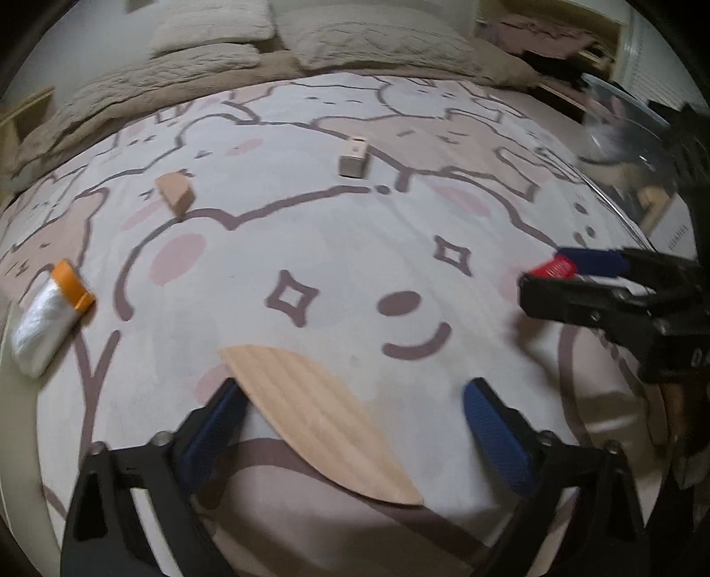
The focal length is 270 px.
### What's the straight distance from the wooden slat at <317, 420> over to the point at <234, 239>?
126mm

### Straight-line distance, the point at <269, 251> to the point at <435, 254>?
101mm

### What's the straight distance from the point at <177, 264> over to the point at <551, 144>?
642mm

### How distant is the point at <469, 403> from the point at <470, 247>?
107mm

### How far away does the wooden slat at <317, 420> sit from the point where this was shot?
95mm

### Is the point at <177, 264> less than 70mm away from where the picture was taken? Reply YES or NO.
NO

### Compute the depth of the point at <269, 251> in camera coordinates.
156mm

### depth of the point at <470, 247>
166mm

